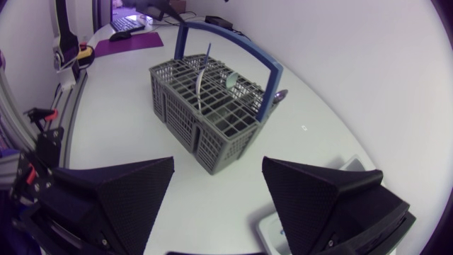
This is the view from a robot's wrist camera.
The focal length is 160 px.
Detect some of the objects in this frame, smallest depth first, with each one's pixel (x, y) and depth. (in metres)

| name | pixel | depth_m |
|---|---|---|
| gray cutlery basket | [218, 134] | 0.205 |
| light green plastic utensil | [231, 81] | 0.277 |
| purple mouse pad | [105, 47] | 0.568 |
| black computer mouse | [124, 35] | 0.637 |
| computer keyboard | [125, 23] | 0.813 |

